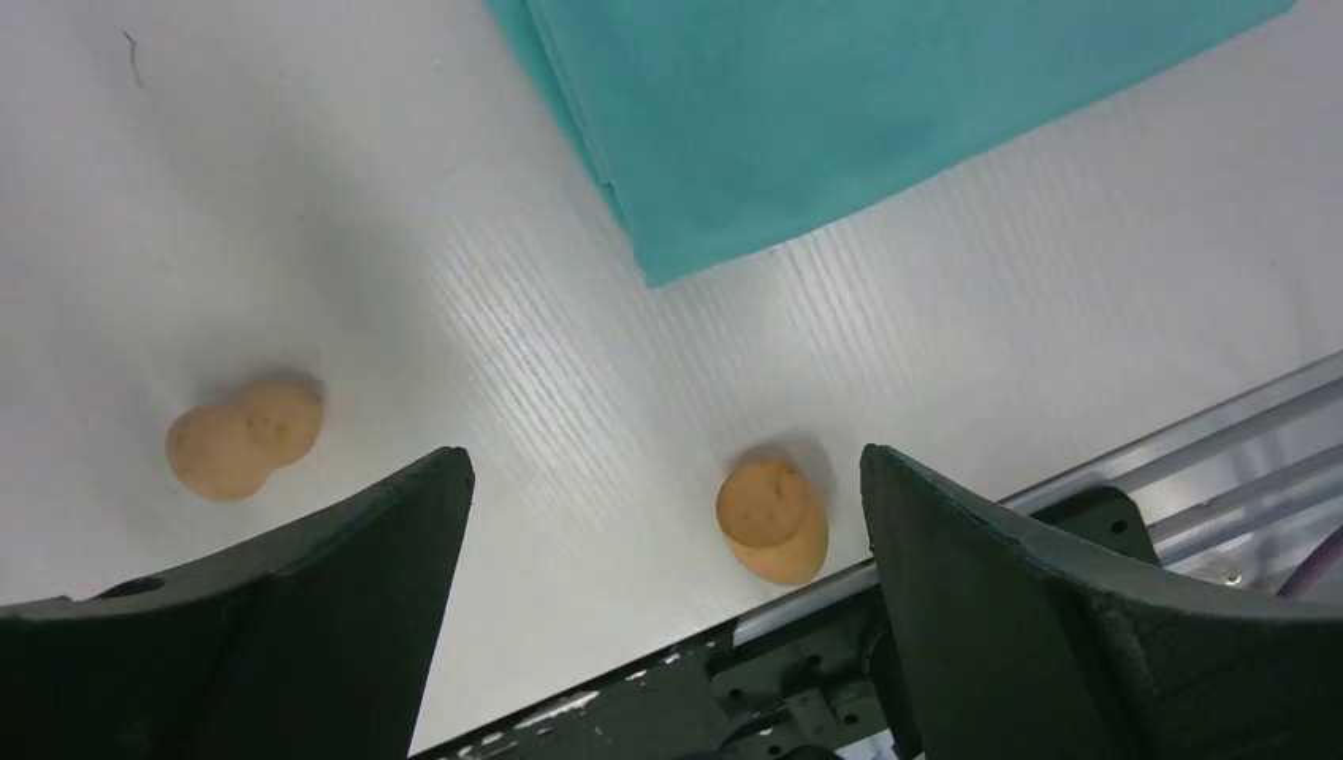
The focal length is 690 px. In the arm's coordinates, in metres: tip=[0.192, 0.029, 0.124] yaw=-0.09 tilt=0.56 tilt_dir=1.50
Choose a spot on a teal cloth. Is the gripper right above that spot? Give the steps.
Teal cloth: pixel (757, 114)
Going straight down, the gripper lands at: (668, 325)
Error right in the picture ~ 0.029 m
Error up in the picture ~ 0.076 m
Picture right, in the arm's axes = (cos(yaw), sin(yaw)) = (cos(-0.09), sin(-0.09)) = (0.996, -0.090)
Picture up, in the arm's axes = (-sin(yaw), cos(yaw)) = (0.090, 0.996)
Move = error right * picture right + error up * picture up = 0.029 * (0.996, -0.090) + 0.076 * (0.090, 0.996) = (0.036, 0.073) m
Goal = tip + move = (0.192, 0.029) + (0.036, 0.073) = (0.228, 0.102) m
Length of the move = sqrt(0.036**2 + 0.073**2) = 0.081 m
Lined up (within 0.02 m)? 0.081 >= 0.02, so no
